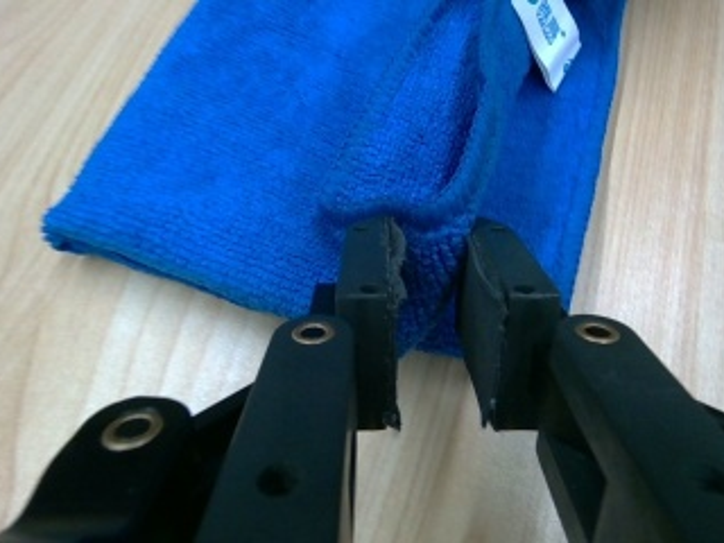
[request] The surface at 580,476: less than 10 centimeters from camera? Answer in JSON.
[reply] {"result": true}
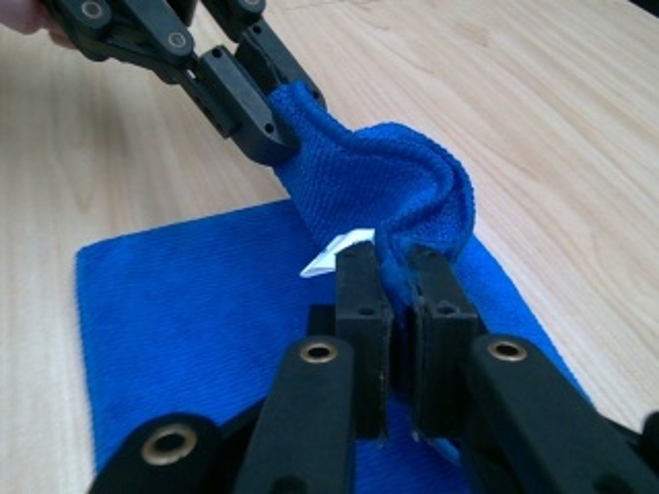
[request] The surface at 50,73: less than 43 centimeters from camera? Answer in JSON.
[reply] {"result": true}
